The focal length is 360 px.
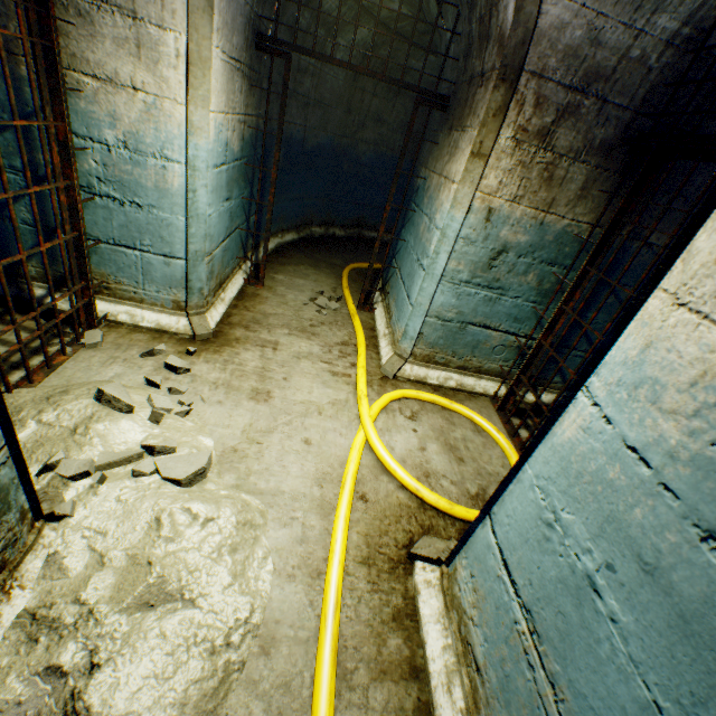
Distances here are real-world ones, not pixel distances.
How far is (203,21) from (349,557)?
3.00 metres

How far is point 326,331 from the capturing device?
11.8ft

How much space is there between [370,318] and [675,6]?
10.0 ft

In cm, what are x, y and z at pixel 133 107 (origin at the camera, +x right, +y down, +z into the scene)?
(-136, -152, 217)

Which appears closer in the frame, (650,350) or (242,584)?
(650,350)

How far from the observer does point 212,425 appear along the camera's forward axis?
2.24 m

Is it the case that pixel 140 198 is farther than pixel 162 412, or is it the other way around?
pixel 140 198

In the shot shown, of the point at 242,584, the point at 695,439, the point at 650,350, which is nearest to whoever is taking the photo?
the point at 695,439

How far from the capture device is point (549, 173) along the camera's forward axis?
7.97 feet

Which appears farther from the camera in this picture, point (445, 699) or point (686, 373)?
point (445, 699)

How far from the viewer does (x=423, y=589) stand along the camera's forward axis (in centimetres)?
168

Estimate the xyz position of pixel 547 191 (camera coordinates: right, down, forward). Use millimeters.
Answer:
(1320, -1157, 2492)

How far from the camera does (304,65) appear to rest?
4406mm

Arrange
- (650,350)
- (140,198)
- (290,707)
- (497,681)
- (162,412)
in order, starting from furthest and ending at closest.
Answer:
(140,198)
(162,412)
(290,707)
(497,681)
(650,350)

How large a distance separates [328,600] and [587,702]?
3.21 ft

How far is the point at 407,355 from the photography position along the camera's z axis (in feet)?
10.5

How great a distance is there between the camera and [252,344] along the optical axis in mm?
3098

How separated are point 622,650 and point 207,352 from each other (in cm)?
279

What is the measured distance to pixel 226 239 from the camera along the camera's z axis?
3273 mm

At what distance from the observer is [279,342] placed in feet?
10.6

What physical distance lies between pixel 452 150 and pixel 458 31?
1.05 m

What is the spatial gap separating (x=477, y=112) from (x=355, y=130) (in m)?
4.09

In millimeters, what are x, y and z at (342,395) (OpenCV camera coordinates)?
(-119, 296, 2828)
